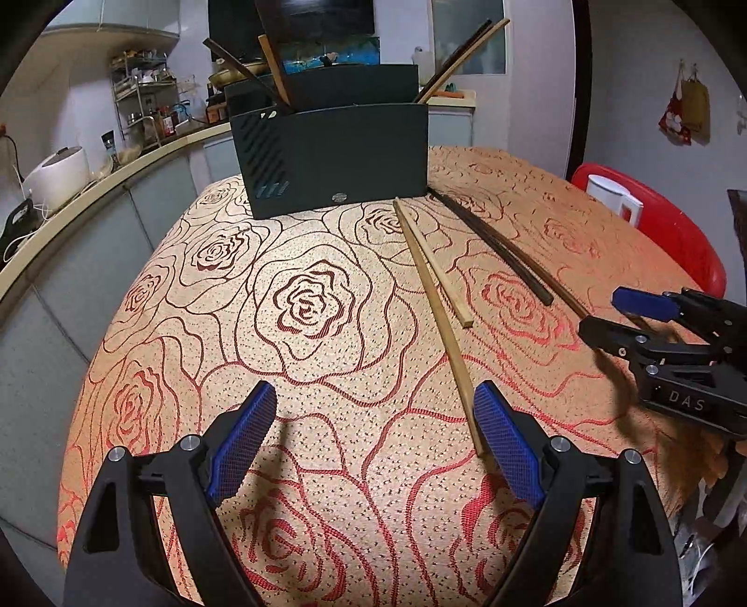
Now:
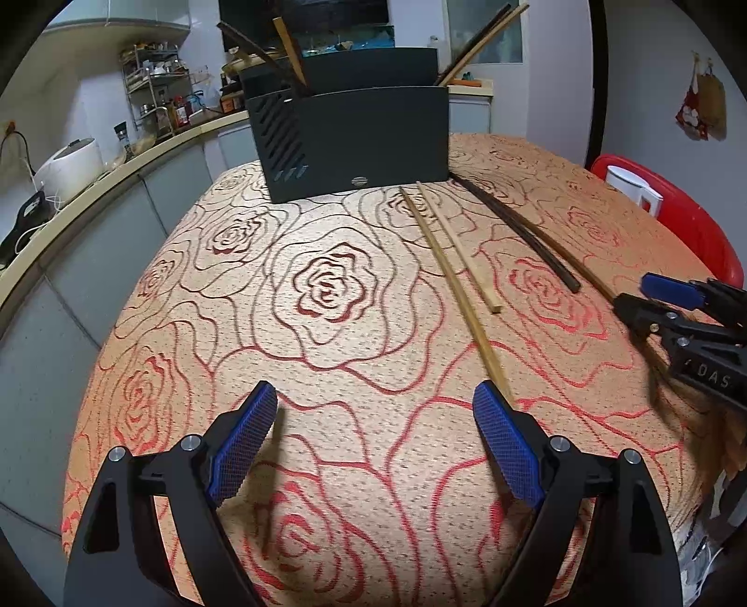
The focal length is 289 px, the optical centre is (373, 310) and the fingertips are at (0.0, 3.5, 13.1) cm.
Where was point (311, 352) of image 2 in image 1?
[292, 367]
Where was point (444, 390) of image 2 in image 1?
[417, 402]
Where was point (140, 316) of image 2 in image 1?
[128, 330]
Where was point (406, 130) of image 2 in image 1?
[385, 147]
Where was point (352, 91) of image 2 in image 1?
[333, 109]
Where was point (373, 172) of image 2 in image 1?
[353, 188]
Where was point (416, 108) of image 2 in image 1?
[395, 125]
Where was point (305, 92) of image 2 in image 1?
[288, 110]
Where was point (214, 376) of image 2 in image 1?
[200, 390]
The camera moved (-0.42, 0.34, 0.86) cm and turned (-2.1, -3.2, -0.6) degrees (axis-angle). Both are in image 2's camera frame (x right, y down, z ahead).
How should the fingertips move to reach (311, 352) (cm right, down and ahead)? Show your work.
Same point in image 1: (292, 367)
Lens distortion: small
Corrected for the turn = (292, 367) rotated by (2.1, 3.2, 0.6) degrees = (309, 355)
Parallax in y = 355 - 352 = 3 px, too small to triangulate
Estimated depth ≈ 14.6 cm
Right of the camera = (x - centre x) * depth / focal length = (311 - 373) * 14.6 / 289 = -3.1 cm
Down from the camera = (y - centre y) * depth / focal length = (352 - 310) * 14.6 / 289 = 2.1 cm
Offset = (right, down, depth) - fingertips = (-3.1, 2.1, 14.6) - (0.0, 3.5, 13.1) = (-3.1, -1.4, 1.5) cm
Is that point where the fingertips would close? no
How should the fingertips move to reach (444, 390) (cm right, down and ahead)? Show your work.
Same point in image 1: (417, 402)
Lens distortion: too large to triangulate
Estimated depth ≈ 12.4 cm
Right of the camera ≈ 3.2 cm
Down from the camera ≈ 3.6 cm
Offset = (right, down, depth) - fingertips = (3.2, 3.6, 12.4) - (0.0, 3.5, 13.1) = (3.2, 0.1, -0.7) cm
Is that point where the fingertips would close? maybe
